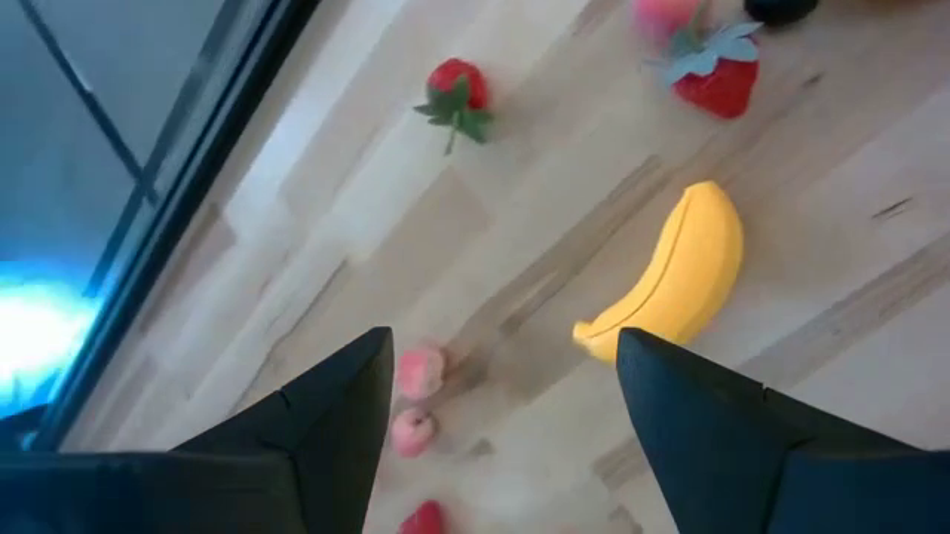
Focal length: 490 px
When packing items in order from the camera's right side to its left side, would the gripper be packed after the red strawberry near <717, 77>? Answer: Yes
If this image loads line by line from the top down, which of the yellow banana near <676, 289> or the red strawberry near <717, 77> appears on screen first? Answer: The red strawberry
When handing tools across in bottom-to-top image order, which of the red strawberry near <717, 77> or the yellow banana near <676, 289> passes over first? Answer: The yellow banana
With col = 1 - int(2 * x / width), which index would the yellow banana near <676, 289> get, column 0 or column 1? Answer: Column 0
